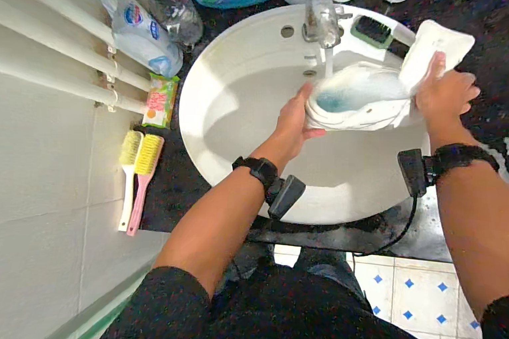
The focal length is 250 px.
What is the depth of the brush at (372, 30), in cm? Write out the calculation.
Edges: (353, 22), (392, 41)
Real size across the view: about 8.5 cm
Size in pixels = sqrt((392 - 353)^2 + (41 - 22)^2) = 43 px
Distance from the camera = focal length * real size / size in pixels = 250 * 8.5 / 43 = 49.4 cm
